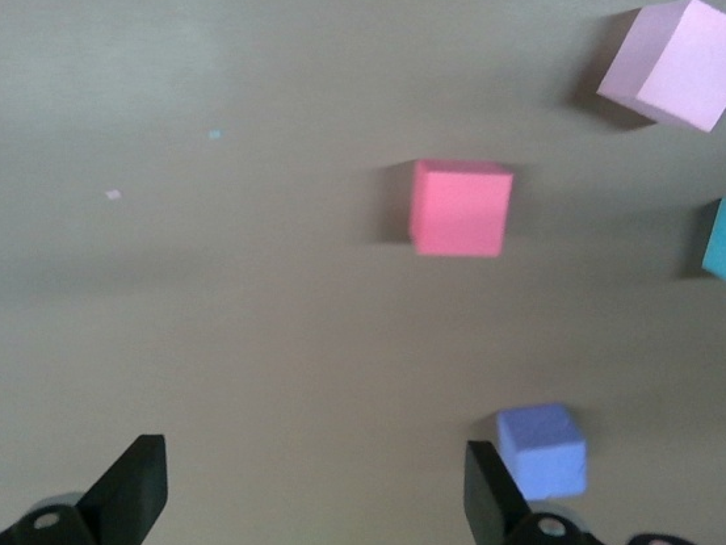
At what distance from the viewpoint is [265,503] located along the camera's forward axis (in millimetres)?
536

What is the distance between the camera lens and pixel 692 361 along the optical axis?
19.09 inches

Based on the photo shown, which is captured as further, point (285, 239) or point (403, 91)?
point (285, 239)

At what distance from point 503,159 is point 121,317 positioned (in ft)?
1.168

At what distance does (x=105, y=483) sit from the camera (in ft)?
0.388

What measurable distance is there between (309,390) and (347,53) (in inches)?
11.74

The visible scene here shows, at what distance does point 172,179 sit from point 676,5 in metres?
0.375

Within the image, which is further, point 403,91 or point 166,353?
point 166,353

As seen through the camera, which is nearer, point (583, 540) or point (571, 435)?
point (583, 540)

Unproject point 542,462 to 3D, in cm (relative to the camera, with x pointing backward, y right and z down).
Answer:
(-45.1, 15.8, 16.8)

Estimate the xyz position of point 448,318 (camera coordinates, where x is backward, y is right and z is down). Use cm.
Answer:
(-46.0, 7.6, 4.1)

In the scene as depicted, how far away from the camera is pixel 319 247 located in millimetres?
431

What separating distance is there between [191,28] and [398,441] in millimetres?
409

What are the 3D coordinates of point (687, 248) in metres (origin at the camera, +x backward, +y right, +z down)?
(-0.442, 0.278, -0.020)

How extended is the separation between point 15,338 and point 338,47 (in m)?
0.385

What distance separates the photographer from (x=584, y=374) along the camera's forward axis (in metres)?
0.487

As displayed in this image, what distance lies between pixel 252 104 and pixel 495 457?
32.7cm

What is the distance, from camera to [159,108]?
0.384 m

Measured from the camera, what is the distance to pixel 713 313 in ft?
1.530

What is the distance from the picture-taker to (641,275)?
1.475ft

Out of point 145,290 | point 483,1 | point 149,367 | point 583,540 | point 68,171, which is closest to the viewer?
point 583,540

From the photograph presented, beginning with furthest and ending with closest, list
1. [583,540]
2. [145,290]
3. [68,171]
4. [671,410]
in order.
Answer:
[671,410]
[145,290]
[68,171]
[583,540]

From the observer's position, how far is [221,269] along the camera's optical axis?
1.428 feet
